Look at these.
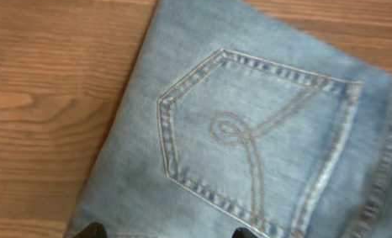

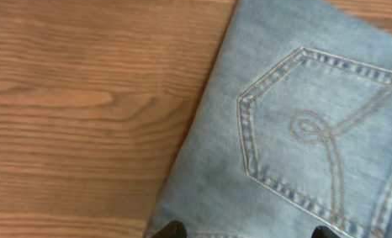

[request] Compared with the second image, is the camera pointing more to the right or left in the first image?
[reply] right
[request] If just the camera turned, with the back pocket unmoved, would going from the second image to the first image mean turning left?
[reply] no
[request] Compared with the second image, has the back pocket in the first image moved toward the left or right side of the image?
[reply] left
